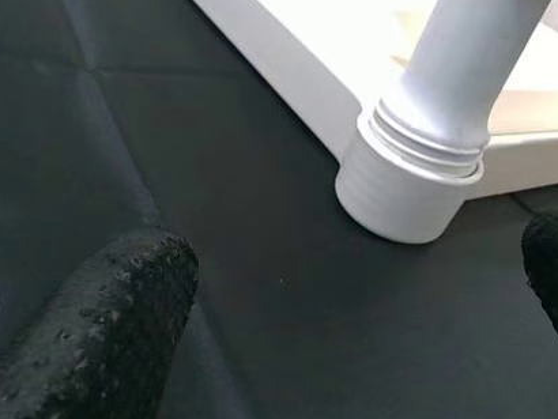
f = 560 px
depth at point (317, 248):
21.8 cm
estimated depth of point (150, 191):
21.5 cm
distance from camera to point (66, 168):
21.2 cm
